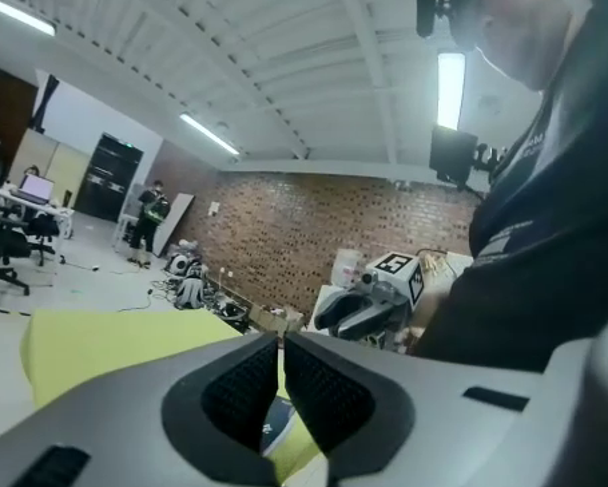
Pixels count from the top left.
Prompt: Quick one: depth of the surface at [273, 165]? Answer in m. Reply in plain English.
Response: The z-distance from the camera to the surface at [273, 165] is 3.72 m.

Prompt: Tell me how far into the scene the surface at [138, 166] sits, measured from the camera. Answer in m. Reply in plain English.
Response: From the lens, the surface at [138, 166] is about 6.34 m away.

Prompt: Compare the depth of the surface at [309, 72] and the surface at [316, 167]. Which is farther? Reply in plain English.
Response: Of the surface at [309, 72] and the surface at [316, 167], the more distant from the viewpoint is the surface at [316, 167].

